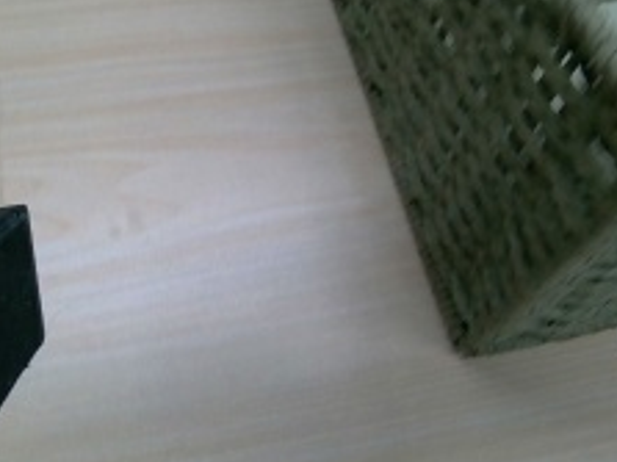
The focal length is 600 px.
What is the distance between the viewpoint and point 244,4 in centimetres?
27.7

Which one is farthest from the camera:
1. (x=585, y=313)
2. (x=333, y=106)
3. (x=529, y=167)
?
(x=333, y=106)

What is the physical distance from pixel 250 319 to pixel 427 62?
0.340ft

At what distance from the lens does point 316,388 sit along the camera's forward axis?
0.198 metres

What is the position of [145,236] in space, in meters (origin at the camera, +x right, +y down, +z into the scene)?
(-0.060, 0.002, 0.217)

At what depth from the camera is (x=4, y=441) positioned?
0.595 ft

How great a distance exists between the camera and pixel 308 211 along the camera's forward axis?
22.9cm

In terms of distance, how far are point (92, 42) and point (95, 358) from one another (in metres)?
0.142

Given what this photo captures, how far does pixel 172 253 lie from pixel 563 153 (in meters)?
0.135

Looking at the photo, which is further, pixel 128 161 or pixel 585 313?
pixel 128 161

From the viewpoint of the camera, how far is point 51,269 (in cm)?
20.8

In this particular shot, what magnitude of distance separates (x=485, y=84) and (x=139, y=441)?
5.78 inches

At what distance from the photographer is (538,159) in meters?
0.146

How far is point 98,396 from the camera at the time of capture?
7.48 inches

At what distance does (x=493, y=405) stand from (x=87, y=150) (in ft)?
0.578

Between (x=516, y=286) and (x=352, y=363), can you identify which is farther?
(x=352, y=363)

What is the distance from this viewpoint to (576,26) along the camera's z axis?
4.84 inches

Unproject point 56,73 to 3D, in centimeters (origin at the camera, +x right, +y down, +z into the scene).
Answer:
(-10.7, -6.7, 24.9)

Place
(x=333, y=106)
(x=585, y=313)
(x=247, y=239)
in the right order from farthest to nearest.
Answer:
(x=333, y=106) → (x=247, y=239) → (x=585, y=313)

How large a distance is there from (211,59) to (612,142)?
182 millimetres

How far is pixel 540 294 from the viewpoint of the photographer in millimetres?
159

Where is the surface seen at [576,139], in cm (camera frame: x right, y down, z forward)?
(5.8, -2.0, 13.1)
